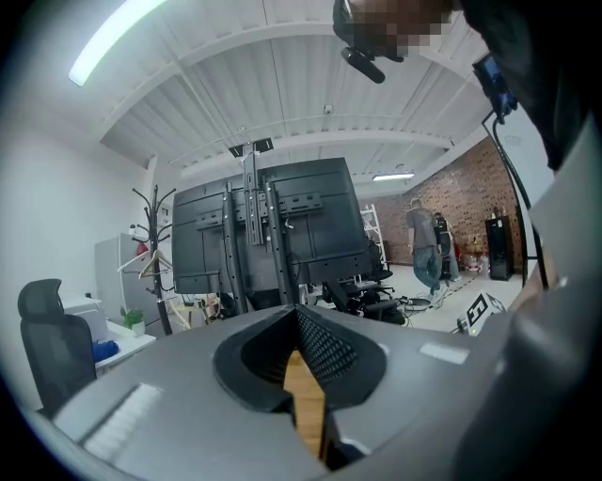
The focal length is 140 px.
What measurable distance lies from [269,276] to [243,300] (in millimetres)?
156

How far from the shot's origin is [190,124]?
1.226 metres

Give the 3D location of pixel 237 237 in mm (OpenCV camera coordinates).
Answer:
(-293, -4, 664)

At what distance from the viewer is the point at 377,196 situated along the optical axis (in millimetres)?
3834

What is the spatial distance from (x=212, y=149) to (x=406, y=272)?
4.924 m

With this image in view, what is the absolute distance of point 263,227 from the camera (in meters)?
0.626

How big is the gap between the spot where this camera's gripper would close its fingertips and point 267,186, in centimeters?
57.3

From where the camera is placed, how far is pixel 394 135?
5.874 feet

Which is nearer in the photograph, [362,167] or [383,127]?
[383,127]

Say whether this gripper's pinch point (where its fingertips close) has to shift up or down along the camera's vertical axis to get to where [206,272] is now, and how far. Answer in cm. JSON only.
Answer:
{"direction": "down", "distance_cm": 13.2}

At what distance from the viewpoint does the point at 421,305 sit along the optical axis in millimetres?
1531

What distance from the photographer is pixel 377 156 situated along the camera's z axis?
2471 millimetres

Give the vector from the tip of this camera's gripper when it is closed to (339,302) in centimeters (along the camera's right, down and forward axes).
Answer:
(33.0, 46.9, 95.9)

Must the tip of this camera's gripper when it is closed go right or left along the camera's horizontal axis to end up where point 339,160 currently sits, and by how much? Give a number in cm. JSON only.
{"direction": "right", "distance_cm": 23.6}

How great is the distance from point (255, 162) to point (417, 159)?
3866 millimetres

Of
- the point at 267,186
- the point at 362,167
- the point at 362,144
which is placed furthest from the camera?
the point at 362,167

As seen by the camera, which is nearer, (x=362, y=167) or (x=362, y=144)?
(x=362, y=144)

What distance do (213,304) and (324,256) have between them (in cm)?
154.1

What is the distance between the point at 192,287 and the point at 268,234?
21.04 inches

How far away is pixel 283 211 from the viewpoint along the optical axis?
622 mm

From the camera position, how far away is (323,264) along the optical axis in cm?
64.1

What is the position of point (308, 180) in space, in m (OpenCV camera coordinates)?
(0.062, -0.307, 0.727)

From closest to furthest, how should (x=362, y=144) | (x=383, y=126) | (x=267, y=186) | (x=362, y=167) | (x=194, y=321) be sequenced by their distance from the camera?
(x=267, y=186), (x=194, y=321), (x=383, y=126), (x=362, y=144), (x=362, y=167)

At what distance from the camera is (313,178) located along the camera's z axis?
2.388 ft

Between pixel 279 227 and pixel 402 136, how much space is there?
9.167 feet

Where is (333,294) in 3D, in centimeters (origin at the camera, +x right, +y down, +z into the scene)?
(28.6, 45.2, 106.5)

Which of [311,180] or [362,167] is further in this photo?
[362,167]
